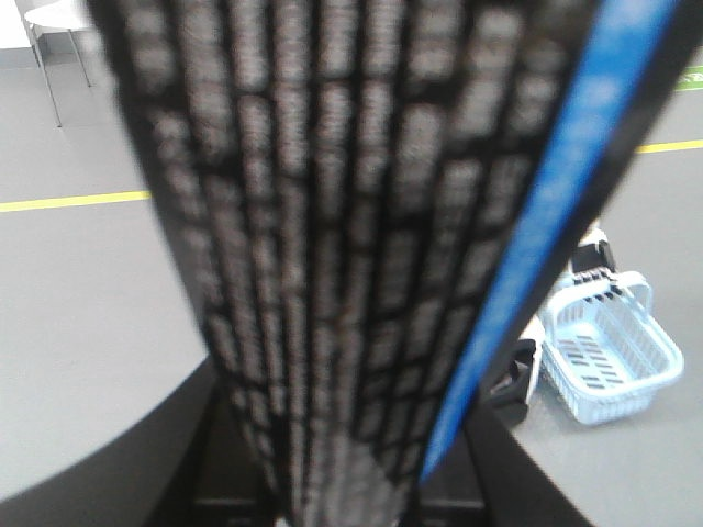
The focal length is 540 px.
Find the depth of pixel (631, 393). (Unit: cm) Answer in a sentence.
Looking through the camera, pixel (631, 393) is about 115.7 centimeters away.
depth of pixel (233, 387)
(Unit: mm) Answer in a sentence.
The estimated depth of pixel (233, 387) from the camera is 79 millimeters.
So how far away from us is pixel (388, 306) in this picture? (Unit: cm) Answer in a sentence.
In this image, the depth of pixel (388, 306) is roughly 6.2 centimeters.
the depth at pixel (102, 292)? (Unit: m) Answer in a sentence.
Pixel (102, 292) sits 1.679 meters from the camera.
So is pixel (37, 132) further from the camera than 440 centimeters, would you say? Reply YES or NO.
NO
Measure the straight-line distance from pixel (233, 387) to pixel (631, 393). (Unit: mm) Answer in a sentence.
distance from pixel (233, 387) to pixel (631, 393) is roughly 1286 millimeters
